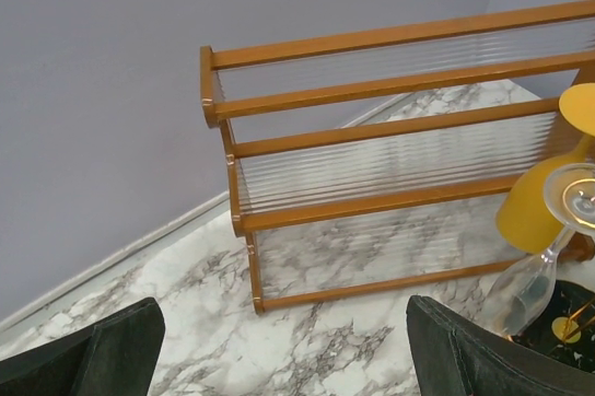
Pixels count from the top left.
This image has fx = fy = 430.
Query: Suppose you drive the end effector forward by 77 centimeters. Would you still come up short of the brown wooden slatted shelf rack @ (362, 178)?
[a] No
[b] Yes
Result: a
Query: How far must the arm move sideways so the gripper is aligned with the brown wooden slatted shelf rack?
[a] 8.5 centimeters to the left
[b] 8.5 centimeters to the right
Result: b
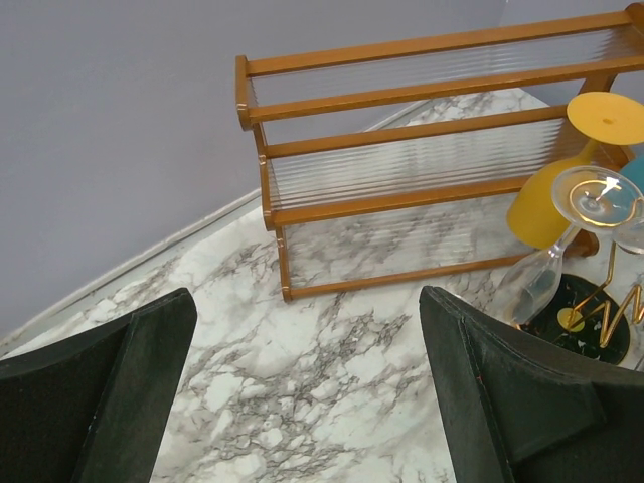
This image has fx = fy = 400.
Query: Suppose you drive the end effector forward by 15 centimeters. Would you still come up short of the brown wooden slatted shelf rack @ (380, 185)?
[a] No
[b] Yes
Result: b
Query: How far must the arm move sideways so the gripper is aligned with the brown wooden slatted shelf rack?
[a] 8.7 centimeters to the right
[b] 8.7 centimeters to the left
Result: a
